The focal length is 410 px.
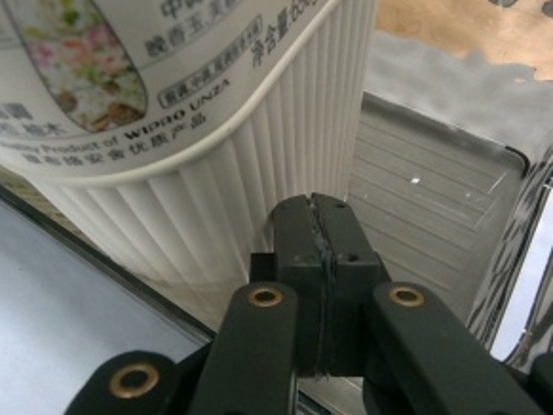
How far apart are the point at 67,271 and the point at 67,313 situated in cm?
1.9

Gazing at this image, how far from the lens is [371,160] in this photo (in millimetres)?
199

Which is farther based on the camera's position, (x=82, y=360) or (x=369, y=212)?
(x=369, y=212)

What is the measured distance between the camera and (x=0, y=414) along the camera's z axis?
15.3 cm

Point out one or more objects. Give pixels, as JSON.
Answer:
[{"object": "cream bottle", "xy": [185, 149]}]

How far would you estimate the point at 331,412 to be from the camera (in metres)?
0.14

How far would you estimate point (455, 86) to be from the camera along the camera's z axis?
7.39 inches

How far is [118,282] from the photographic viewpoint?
17.3 centimetres

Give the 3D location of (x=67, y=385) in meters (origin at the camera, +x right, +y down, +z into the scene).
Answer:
(-0.080, 0.068, 0.157)

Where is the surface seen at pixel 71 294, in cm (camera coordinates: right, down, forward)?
(-8.8, 3.7, 17.4)

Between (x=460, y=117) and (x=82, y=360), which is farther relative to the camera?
(x=460, y=117)

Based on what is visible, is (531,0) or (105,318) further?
(105,318)

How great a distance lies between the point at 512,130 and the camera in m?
0.19

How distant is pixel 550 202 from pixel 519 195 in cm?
1.3

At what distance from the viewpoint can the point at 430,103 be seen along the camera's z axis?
20.2cm

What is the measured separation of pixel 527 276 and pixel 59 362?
7.49 inches

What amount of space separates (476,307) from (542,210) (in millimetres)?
44

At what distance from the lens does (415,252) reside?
0.576ft
